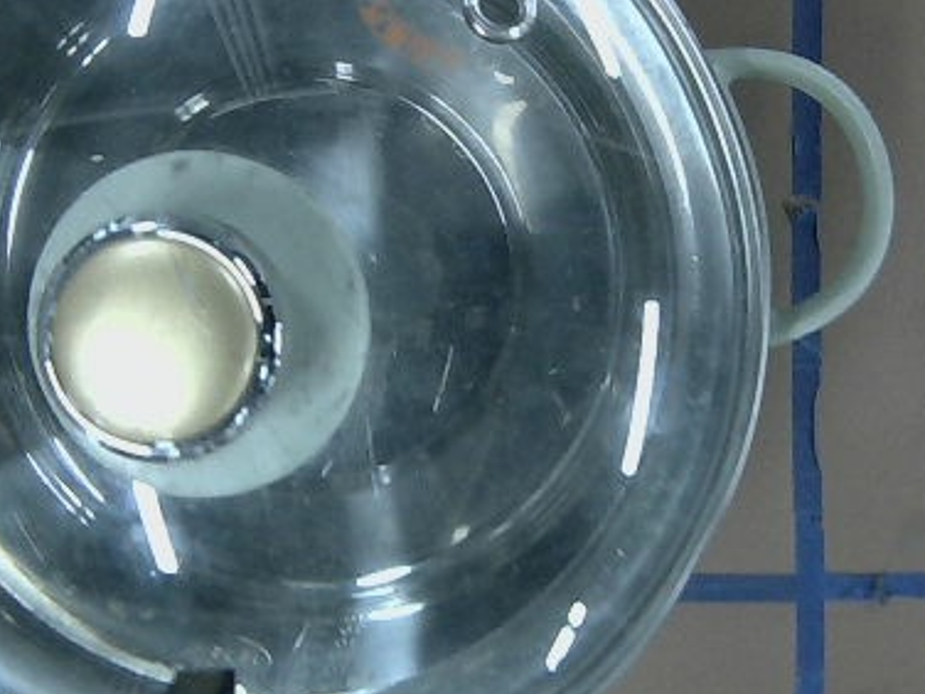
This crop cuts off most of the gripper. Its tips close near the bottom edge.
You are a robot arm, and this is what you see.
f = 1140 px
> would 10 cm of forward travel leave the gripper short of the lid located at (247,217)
nope
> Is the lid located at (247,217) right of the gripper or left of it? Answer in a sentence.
From the hand's current position, the lid located at (247,217) is to the left.
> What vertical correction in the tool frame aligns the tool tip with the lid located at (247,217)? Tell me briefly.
Shift 6.1 cm up.
